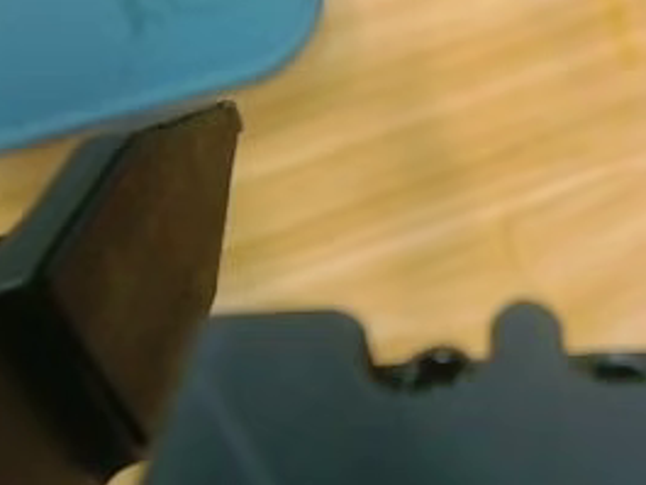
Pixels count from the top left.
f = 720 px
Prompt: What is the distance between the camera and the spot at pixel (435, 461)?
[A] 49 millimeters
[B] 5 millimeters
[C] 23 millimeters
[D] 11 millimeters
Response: [A]

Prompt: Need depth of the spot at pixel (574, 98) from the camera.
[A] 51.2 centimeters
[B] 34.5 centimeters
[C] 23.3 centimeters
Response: [C]

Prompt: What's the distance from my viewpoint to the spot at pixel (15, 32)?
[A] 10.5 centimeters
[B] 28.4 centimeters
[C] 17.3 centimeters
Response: [B]

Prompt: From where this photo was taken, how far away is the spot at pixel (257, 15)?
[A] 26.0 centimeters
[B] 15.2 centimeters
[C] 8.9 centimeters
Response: [A]

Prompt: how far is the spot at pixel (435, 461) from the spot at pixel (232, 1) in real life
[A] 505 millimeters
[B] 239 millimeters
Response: [B]

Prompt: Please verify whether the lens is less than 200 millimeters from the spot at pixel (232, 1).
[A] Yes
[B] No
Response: [B]

